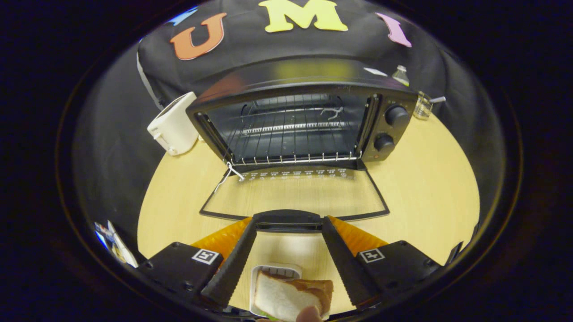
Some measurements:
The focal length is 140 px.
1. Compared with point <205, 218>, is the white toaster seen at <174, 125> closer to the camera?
no
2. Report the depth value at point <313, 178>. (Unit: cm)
27.8 cm
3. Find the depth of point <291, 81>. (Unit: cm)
15.5 cm
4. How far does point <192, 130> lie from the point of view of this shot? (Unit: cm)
37.9 cm
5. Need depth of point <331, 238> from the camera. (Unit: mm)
109 mm
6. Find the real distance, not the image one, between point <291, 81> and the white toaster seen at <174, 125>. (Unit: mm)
369 mm
